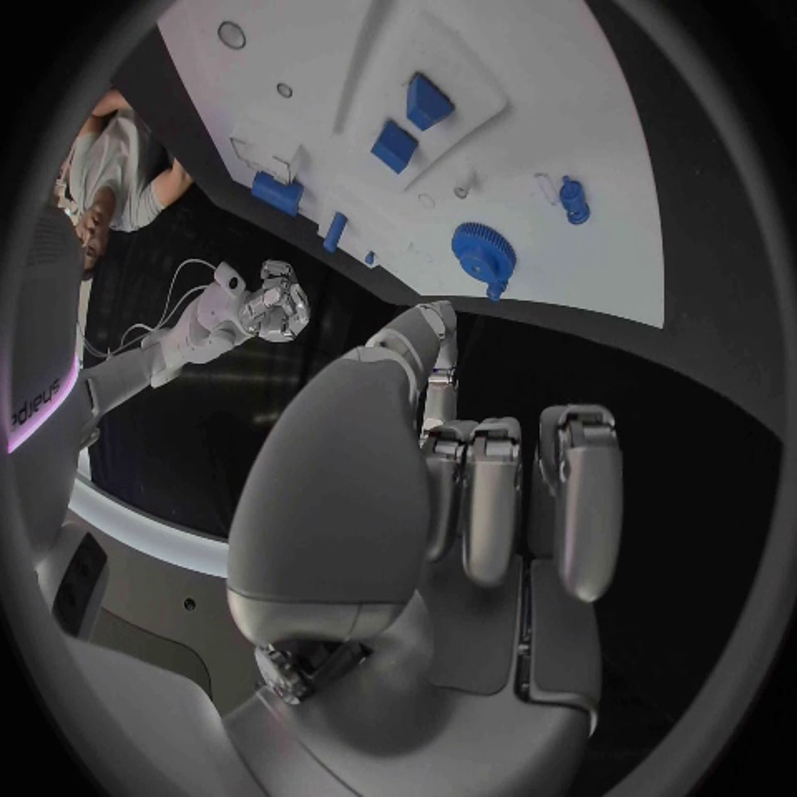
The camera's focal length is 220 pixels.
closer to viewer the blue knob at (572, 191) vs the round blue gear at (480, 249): the blue knob
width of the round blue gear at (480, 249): 2 in
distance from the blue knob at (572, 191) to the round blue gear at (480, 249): 4 in
